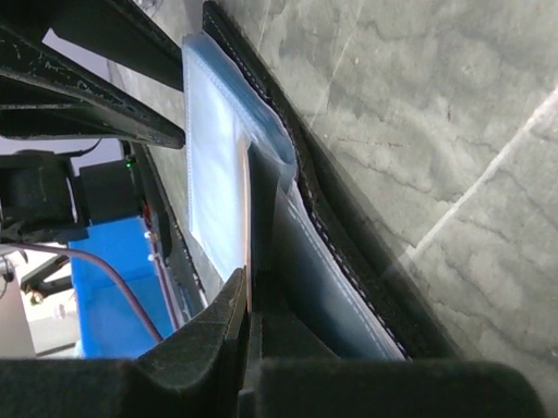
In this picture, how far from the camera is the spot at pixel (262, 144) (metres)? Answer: 0.127 m
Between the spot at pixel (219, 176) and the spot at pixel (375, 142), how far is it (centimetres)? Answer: 8.2 cm
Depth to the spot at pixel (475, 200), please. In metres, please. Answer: 0.070 m
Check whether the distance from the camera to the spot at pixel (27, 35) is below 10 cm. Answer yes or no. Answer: no
